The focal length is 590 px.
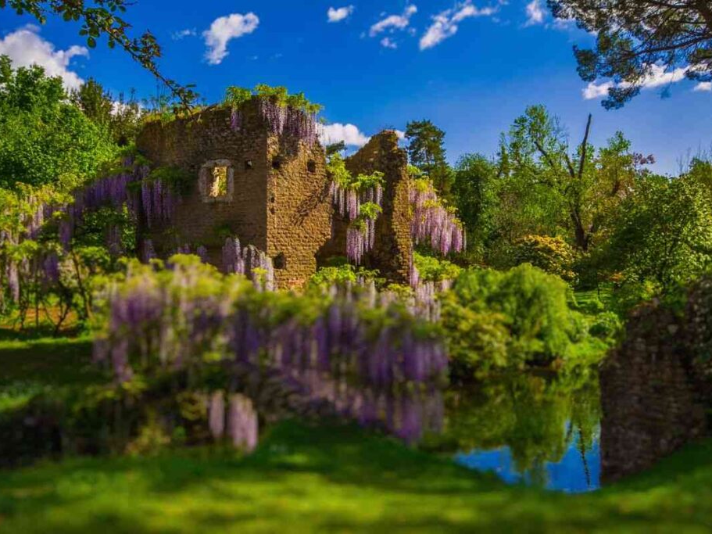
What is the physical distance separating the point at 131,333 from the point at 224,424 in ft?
5.56

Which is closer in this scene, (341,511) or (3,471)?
(341,511)

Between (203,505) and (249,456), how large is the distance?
1.62 metres

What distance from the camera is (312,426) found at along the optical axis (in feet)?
24.9

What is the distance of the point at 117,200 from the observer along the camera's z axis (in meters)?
17.4

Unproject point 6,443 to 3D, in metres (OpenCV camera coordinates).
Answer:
(-3.94, 1.99, 6.58)

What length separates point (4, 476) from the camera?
5.58 meters

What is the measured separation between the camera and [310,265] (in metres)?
17.1

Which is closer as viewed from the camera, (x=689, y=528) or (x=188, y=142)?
(x=689, y=528)

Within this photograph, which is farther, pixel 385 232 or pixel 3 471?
pixel 385 232

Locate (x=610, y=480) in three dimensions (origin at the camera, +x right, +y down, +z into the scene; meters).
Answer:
(4.08, 3.42, 9.49)

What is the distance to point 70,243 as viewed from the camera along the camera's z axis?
46.8 ft

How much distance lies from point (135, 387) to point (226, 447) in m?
1.39

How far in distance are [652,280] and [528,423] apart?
750 centimetres

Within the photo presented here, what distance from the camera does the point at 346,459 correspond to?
6878 millimetres

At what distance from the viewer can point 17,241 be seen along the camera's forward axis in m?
14.1

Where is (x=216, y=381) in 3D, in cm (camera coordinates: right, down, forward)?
(-190, 156, 796)

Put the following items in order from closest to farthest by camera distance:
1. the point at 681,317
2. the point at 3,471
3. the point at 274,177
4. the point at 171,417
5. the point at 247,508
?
the point at 247,508, the point at 3,471, the point at 171,417, the point at 681,317, the point at 274,177

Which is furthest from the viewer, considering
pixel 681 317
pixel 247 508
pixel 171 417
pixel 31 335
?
pixel 31 335

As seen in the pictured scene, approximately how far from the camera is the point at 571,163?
103 ft

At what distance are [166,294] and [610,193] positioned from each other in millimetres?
28594

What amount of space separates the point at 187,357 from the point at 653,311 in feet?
24.5

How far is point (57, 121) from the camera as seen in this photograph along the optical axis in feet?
109
